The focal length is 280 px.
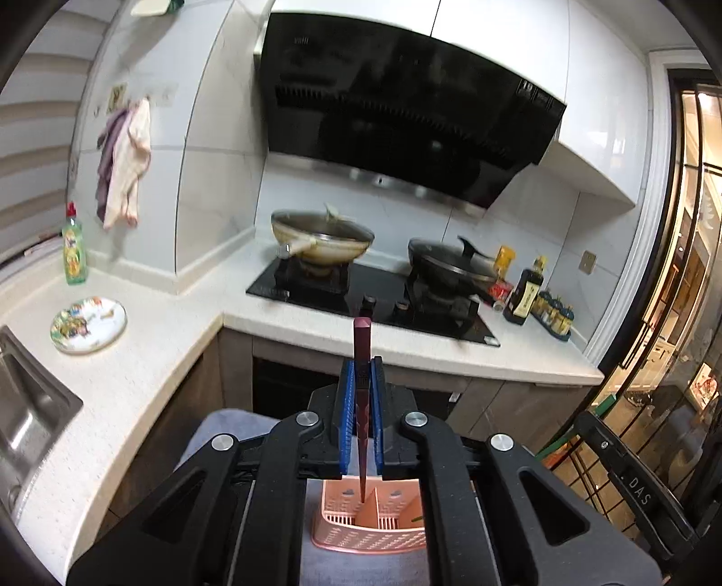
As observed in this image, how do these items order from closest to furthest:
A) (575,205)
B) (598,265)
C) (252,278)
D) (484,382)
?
(484,382) → (252,278) → (598,265) → (575,205)

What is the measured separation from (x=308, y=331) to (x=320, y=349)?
0.167ft

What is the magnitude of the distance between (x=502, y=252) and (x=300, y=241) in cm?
89.8

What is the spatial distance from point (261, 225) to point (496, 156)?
3.130ft

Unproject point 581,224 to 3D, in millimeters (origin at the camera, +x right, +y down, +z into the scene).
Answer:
(1060, -329, 1001)

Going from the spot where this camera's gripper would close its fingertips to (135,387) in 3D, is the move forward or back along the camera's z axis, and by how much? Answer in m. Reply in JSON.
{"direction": "forward", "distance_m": 0.189}

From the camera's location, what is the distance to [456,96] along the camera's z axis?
1.926 feet

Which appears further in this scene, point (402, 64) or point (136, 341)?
point (402, 64)

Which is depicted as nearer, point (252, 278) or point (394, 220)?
point (252, 278)

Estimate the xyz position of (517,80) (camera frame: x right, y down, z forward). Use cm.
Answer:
(42.9, -58.5, 50.4)

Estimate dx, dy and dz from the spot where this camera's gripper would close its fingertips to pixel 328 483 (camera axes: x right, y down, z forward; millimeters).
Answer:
(-35, 171, 115)

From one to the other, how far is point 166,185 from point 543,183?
1410mm

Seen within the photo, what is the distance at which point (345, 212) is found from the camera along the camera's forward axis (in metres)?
1.083

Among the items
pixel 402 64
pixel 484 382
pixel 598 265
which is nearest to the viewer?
pixel 402 64

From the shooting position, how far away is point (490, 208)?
3.508 feet

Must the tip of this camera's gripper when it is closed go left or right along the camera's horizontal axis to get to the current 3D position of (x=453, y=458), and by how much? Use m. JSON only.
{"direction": "right", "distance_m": 0.024}

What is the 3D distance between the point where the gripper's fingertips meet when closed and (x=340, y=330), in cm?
52.9

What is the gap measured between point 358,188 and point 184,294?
0.745 m

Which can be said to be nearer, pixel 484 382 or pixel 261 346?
pixel 261 346

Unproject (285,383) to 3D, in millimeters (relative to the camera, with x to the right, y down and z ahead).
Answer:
(-206, 247, 706)

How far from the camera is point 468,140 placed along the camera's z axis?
2.487 ft

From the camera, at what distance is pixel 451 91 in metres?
0.579

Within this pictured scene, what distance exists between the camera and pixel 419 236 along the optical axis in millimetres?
1125

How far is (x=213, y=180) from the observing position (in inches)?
24.86

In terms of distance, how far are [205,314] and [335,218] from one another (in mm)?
437

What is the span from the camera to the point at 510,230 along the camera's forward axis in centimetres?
110.8

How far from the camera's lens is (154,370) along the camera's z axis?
0.367 metres
